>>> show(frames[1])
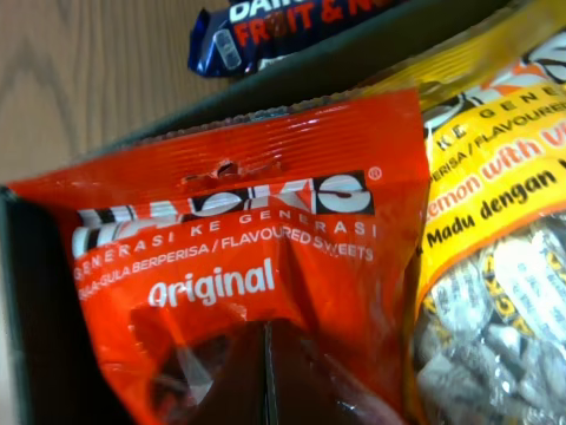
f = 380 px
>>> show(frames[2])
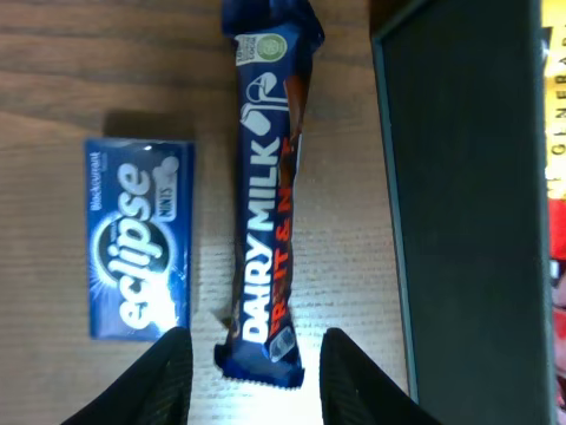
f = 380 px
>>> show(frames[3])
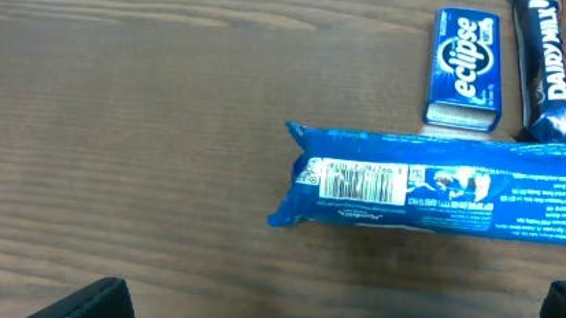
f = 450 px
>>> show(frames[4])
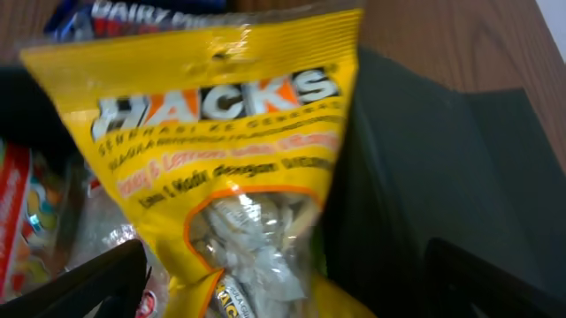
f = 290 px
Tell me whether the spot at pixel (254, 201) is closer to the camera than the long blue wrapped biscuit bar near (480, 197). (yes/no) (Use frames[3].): no
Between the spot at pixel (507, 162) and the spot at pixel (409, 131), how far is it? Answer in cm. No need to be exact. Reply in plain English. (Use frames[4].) Roughly 16 centimetres in a straight line.
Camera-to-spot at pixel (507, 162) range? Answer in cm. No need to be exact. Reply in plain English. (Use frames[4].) The spot at pixel (507, 162) sits about 24 centimetres away.
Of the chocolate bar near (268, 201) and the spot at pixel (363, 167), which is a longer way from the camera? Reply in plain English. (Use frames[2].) The farther one is the spot at pixel (363, 167).
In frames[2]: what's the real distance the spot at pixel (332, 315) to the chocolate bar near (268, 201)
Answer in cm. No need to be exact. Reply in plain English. It comes to 7 centimetres.
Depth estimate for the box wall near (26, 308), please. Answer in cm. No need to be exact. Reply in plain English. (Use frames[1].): 9 centimetres, roughly.
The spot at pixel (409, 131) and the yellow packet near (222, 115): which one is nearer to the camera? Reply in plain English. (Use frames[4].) The yellow packet near (222, 115), by the look of it.
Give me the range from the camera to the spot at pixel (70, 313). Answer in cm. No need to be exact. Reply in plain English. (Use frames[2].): Roughly 16 centimetres.
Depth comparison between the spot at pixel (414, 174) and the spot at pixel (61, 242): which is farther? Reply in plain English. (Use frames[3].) I'd go with the spot at pixel (61, 242).
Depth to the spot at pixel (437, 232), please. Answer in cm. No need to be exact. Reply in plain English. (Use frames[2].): 14 centimetres or so.
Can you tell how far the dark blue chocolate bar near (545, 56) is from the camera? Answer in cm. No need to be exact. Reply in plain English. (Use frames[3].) Roughly 22 centimetres.
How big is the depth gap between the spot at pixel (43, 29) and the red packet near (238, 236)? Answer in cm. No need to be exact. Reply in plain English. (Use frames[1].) 13 centimetres more distance.
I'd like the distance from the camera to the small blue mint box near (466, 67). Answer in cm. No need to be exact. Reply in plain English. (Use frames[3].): Close to 23 centimetres.
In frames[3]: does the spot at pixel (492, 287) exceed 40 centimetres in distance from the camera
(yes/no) no
